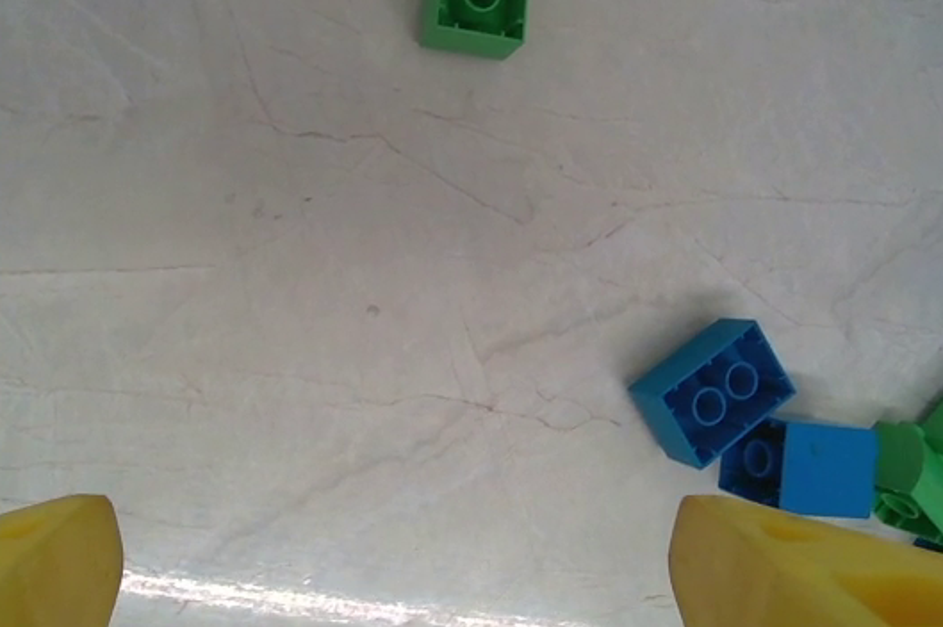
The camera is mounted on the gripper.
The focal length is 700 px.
1. Would sliding the green brick at (475, 16) a little leftward in the image bring it nearer to the blue brick at (724, 382)?
no
2. A puck slides from the blue brick at (724, 382) horizontally toward the right border of the image. Will it go over the image's central vertical line?
no
3. If you cropped rows off the top of the photo one at a time, which of the blue brick at (724, 382) or the green brick at (475, 16) would disappear first?
the green brick
